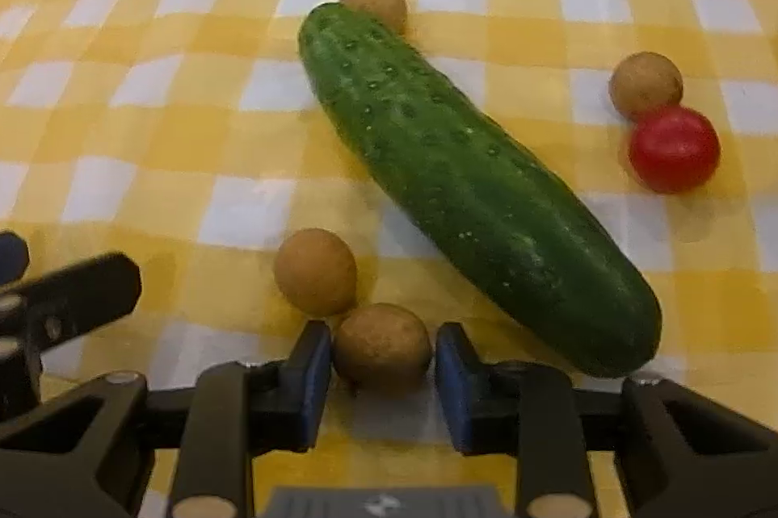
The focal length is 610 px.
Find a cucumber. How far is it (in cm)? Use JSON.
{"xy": [498, 214], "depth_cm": 14.8}
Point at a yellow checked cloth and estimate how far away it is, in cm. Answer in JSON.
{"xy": [58, 50], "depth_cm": 26.5}
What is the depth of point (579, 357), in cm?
14.1
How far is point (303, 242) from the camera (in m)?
0.170
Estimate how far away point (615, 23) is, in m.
0.228
